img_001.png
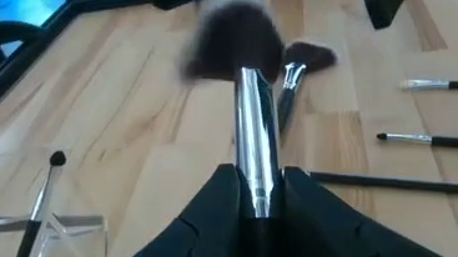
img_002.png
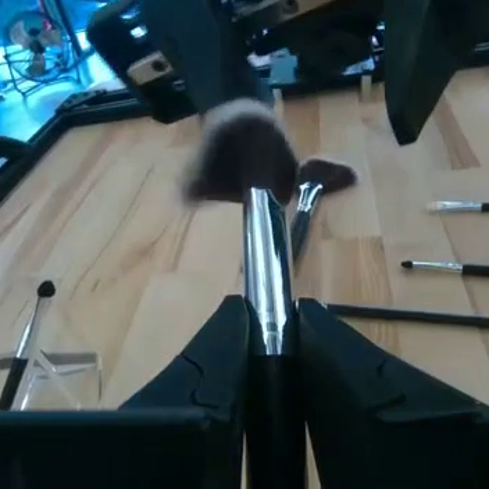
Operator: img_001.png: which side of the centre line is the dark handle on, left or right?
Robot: right
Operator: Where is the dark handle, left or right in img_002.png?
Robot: right
